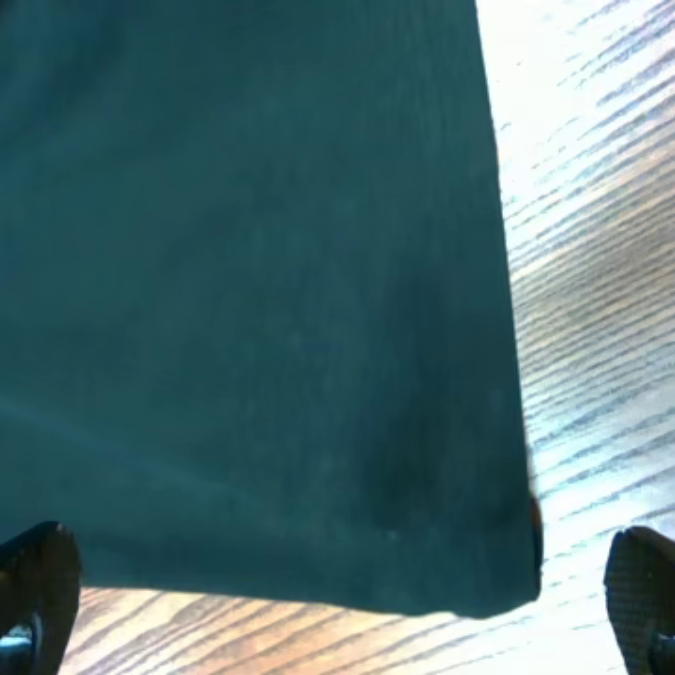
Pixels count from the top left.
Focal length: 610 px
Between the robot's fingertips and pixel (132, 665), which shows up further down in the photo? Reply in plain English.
Pixel (132, 665) is further down in the photo.
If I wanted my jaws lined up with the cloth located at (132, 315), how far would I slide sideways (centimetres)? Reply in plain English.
It's 8.1 centimetres to the left.
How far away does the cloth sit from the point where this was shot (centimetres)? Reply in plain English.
Around 23.3 centimetres.
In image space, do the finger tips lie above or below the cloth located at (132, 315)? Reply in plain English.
In the shot, the finger tips are below the cloth located at (132, 315).
